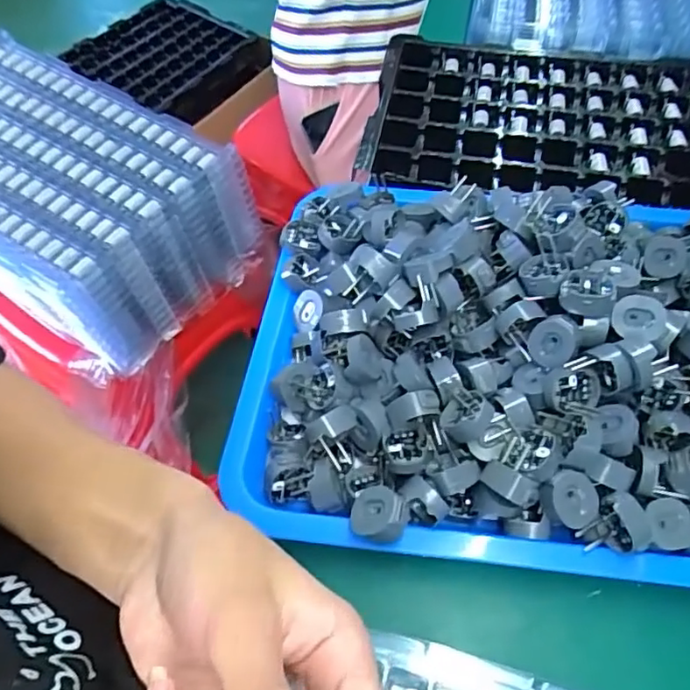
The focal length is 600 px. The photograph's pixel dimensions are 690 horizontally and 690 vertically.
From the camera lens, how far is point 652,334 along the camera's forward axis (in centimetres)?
31.5

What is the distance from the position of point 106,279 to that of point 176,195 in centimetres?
11.0

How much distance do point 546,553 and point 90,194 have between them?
0.548 meters

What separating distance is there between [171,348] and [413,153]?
0.417m

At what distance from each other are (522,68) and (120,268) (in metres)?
0.425

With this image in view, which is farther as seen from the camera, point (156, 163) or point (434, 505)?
point (156, 163)

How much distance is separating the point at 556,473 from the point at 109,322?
0.492 meters

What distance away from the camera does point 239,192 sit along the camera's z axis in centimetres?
69.7

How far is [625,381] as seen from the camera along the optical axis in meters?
0.309

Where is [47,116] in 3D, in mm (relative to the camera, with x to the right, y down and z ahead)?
(-334, -259, 699)

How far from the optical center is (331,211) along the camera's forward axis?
42.3 centimetres

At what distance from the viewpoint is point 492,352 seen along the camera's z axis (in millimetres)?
354

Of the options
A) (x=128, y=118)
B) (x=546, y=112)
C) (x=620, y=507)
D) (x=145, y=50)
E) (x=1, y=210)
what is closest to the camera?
(x=620, y=507)

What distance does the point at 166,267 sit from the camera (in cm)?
66.1

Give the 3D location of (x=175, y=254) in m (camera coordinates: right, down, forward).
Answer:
(-0.181, -0.098, 0.662)

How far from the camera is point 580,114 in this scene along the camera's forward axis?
48.8 cm

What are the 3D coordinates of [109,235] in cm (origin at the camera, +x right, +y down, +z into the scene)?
(-22.5, -10.5, 59.4)

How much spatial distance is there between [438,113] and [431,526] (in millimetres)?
342

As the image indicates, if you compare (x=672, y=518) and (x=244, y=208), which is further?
(x=244, y=208)

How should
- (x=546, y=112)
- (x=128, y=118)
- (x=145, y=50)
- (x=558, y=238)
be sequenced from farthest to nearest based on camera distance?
(x=145, y=50) > (x=128, y=118) > (x=546, y=112) > (x=558, y=238)

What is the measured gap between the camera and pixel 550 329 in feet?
1.060

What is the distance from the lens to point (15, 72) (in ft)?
2.416

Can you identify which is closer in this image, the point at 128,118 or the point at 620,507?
the point at 620,507
